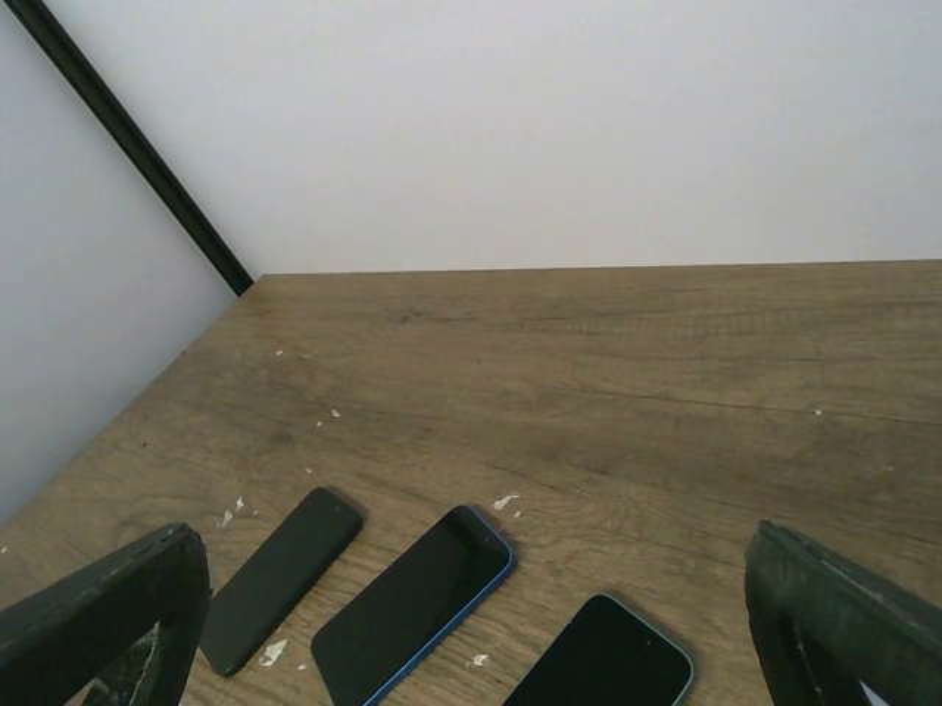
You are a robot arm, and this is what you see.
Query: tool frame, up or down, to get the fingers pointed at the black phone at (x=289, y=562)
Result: down
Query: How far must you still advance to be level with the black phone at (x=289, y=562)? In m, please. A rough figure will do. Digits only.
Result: 0.27
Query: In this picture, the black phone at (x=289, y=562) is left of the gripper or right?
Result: left
